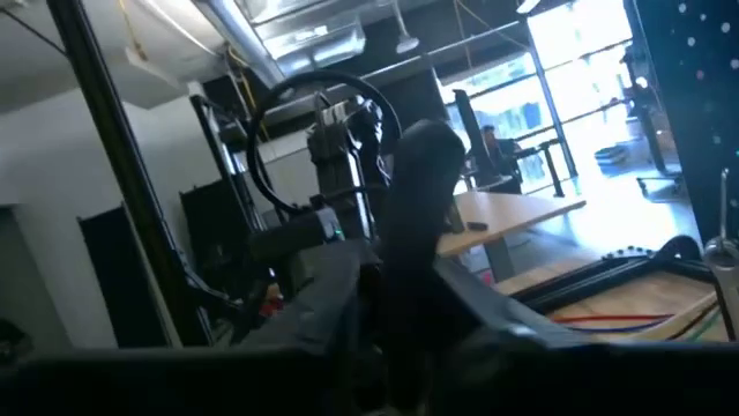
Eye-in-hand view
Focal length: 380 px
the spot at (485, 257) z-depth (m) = 1.9
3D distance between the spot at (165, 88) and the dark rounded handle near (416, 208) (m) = 5.0
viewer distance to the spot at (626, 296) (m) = 0.6
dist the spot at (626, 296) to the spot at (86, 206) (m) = 4.4
